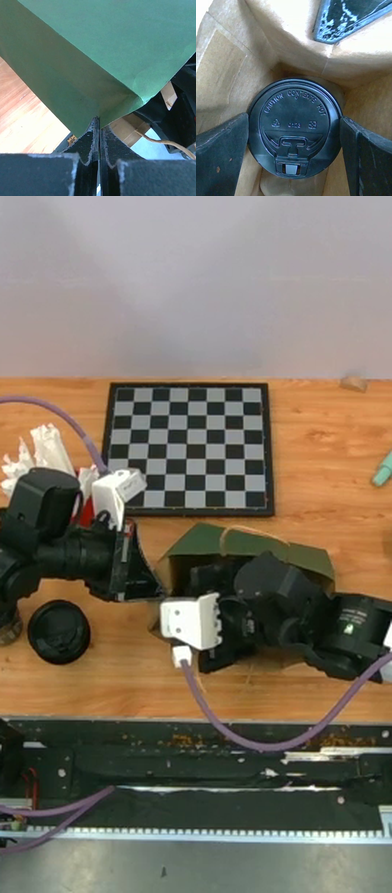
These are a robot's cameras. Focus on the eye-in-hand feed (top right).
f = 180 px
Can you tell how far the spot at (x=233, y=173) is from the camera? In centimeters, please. 11.6 centimeters
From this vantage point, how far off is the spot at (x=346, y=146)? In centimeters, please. 11.8 centimeters
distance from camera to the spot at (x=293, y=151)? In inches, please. 5.5 inches
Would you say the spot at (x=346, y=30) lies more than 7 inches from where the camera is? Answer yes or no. no
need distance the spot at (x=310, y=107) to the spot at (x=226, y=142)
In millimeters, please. 68 millimeters
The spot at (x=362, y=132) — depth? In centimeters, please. 9.6 centimeters
